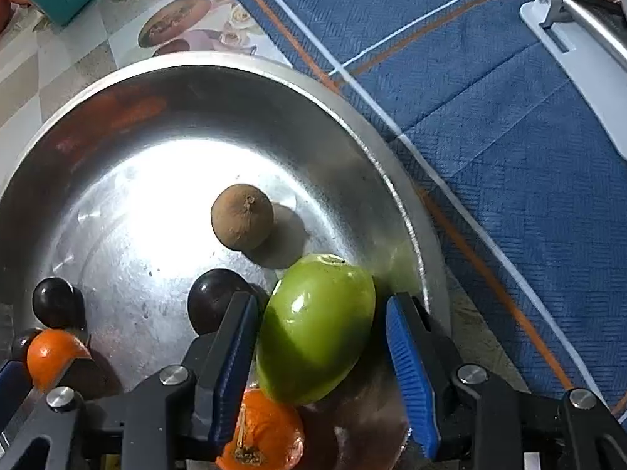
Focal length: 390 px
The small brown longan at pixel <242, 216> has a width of 0.025m.
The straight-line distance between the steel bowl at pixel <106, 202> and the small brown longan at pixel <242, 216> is 0.091m.
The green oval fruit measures 0.034m across.
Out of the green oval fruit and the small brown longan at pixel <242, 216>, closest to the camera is the green oval fruit.
